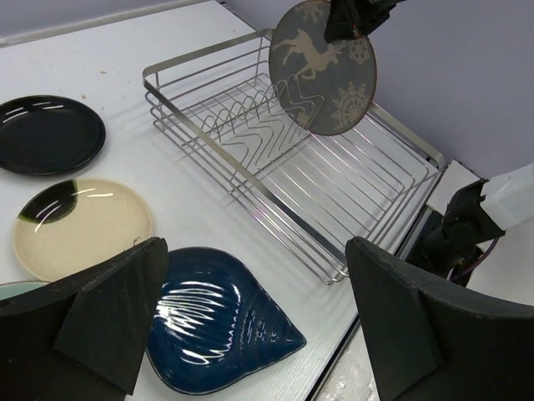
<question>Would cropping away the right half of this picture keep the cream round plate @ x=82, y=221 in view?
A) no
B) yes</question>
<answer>B)</answer>
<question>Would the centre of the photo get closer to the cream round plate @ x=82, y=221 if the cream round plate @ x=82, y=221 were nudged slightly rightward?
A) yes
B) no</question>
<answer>A)</answer>
